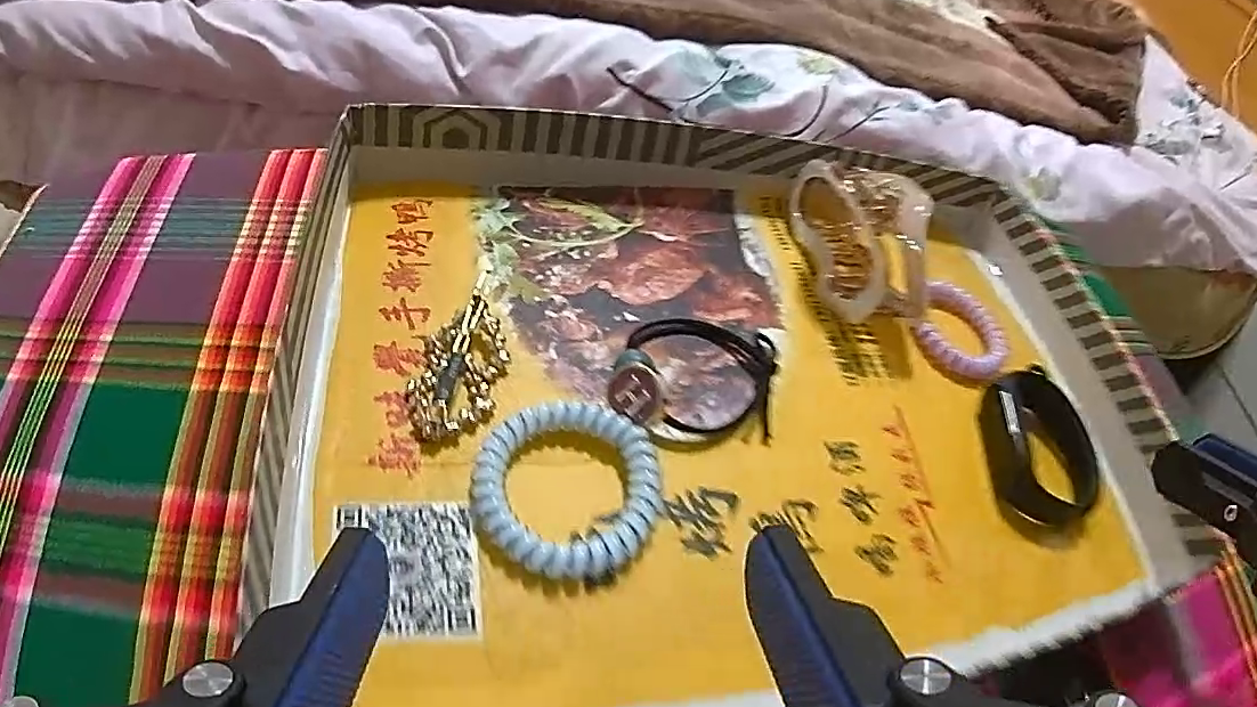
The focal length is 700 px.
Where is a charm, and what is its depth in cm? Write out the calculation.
Location: (468, 351)
Opposite edges: (424, 358), (491, 386)
Size in pixels = sqrt((491 - 424)^2 + (386 - 358)^2) = 73 px
True size: about 2.3 cm
Distance from the camera = focal length * true size / size in pixels = 700 * 2.3 / 73 = 22.1 cm
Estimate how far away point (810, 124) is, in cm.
53.6
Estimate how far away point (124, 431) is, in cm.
18.5
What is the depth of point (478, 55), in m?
0.51
